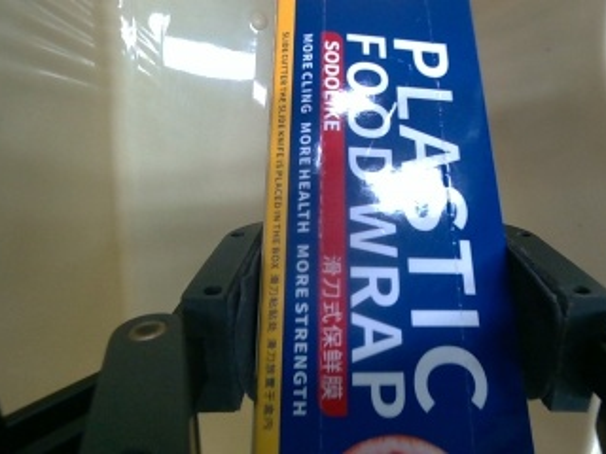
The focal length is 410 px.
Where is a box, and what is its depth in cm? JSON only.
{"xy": [389, 373], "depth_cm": 7.4}
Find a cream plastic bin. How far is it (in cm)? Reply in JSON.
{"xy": [103, 97], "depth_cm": 18.4}
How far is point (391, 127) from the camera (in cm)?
9.0
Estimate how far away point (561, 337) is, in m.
0.07
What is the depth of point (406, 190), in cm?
8.6
